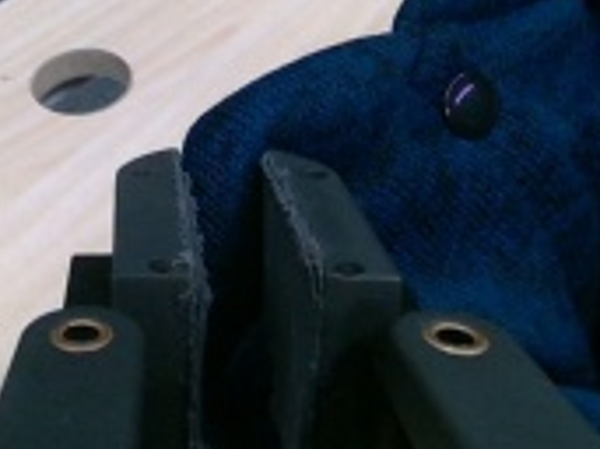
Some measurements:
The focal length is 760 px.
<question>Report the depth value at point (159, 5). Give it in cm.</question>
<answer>40.2 cm</answer>
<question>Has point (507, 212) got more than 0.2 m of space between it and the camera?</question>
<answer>no</answer>
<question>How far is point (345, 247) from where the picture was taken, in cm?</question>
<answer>8.1 cm</answer>
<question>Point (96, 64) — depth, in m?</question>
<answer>0.380 m</answer>
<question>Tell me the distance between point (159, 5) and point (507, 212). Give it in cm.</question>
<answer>31.5 cm</answer>
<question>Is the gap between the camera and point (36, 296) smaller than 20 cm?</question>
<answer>no</answer>
